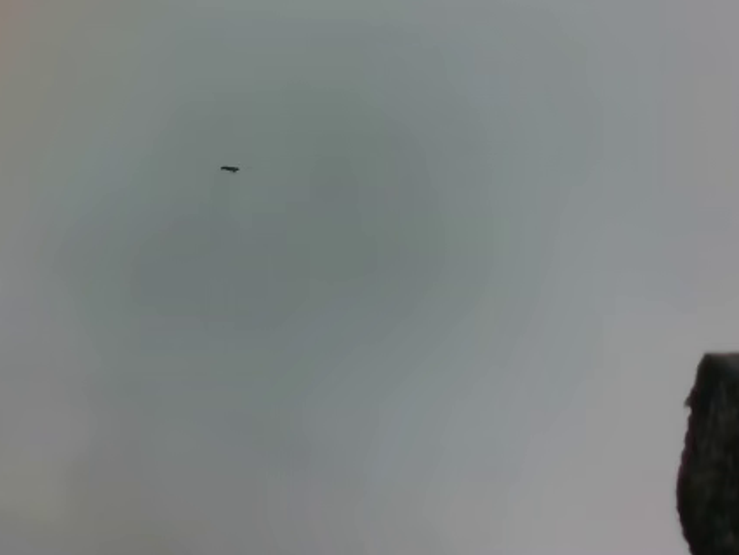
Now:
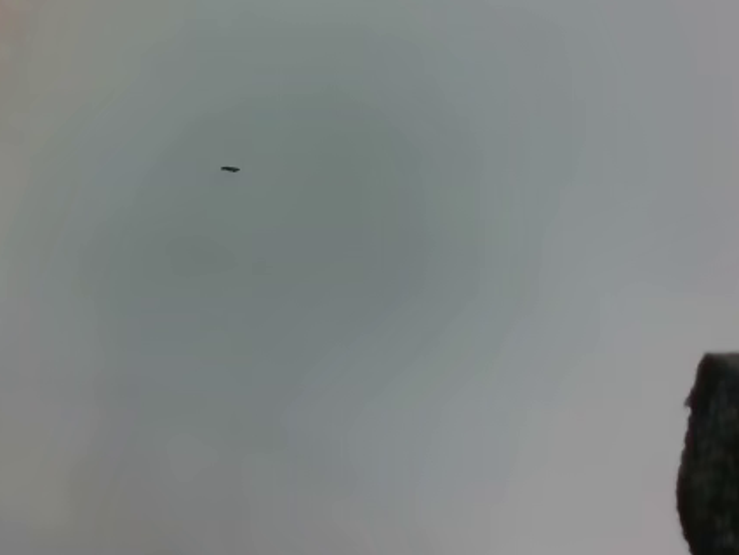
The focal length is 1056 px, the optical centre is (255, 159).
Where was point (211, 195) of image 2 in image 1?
[210, 195]
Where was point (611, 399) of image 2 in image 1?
[610, 400]
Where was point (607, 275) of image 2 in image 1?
[607, 276]
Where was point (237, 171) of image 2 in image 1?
[236, 170]
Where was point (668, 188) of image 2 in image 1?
[668, 189]
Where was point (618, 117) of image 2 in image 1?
[618, 117]
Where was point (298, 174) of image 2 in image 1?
[297, 175]
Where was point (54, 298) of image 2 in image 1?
[53, 298]
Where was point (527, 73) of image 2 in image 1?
[527, 74]
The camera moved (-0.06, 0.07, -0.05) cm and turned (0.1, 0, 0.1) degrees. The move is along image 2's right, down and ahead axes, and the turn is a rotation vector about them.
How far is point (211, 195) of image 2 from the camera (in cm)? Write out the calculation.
Same point in image 1: (210, 195)
Lens distortion: small
Without the rotation = (210, 195) rotated by (-0.1, 0, -0.1) degrees = (210, 197)
Disparity in y = 197 - 195 = 2 px, too small to triangulate
Depth ~ 45.7 cm
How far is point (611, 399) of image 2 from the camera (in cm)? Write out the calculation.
Same point in image 1: (610, 400)
Lens distortion: small
Without the rotation = (610, 400) rotated by (-0.1, 0, -0.1) degrees = (611, 401)
Disparity in y = 401 - 399 = 2 px, too small to triangulate
Depth ~ 40.2 cm
